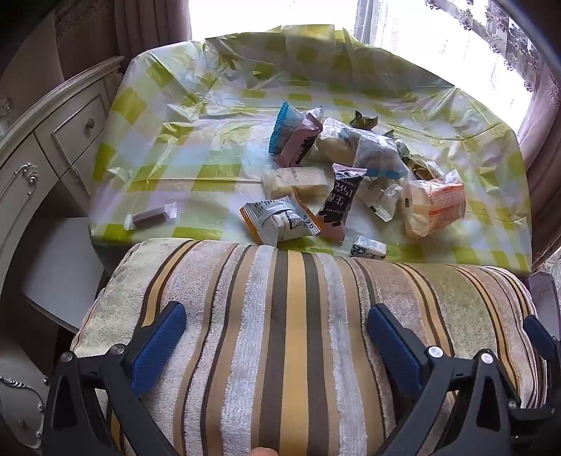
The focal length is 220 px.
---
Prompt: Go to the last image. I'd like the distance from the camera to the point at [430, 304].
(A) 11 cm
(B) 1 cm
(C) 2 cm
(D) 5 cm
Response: A

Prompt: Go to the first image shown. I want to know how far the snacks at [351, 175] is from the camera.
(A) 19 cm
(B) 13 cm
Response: A

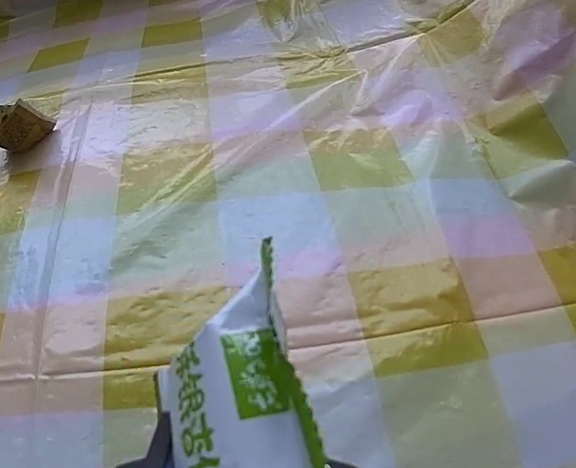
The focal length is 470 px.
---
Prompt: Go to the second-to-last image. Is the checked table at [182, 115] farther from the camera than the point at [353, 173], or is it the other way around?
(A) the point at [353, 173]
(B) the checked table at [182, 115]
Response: B

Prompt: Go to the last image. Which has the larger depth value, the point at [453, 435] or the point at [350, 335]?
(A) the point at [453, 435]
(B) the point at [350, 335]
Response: B

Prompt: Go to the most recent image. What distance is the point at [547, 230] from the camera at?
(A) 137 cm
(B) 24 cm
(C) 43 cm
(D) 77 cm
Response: B

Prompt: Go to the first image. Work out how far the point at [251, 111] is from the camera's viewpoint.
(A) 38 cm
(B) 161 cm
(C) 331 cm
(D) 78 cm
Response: A

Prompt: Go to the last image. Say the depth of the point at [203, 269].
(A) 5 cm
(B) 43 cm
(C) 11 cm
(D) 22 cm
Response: D

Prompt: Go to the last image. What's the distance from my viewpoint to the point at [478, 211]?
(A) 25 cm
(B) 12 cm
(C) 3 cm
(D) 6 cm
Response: A

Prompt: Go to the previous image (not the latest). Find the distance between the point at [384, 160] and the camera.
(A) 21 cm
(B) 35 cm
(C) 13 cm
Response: A

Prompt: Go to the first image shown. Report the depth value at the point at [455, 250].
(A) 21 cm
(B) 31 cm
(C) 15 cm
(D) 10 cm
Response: A

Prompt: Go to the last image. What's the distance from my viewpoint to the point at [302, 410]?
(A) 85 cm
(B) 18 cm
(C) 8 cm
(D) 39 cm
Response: C

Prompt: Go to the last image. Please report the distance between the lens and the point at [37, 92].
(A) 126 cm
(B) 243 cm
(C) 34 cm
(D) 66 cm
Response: C

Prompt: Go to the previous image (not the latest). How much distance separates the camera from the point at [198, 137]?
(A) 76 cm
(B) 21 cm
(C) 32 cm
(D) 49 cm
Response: C

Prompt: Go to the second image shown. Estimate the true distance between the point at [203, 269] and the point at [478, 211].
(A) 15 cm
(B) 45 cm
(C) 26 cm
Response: A

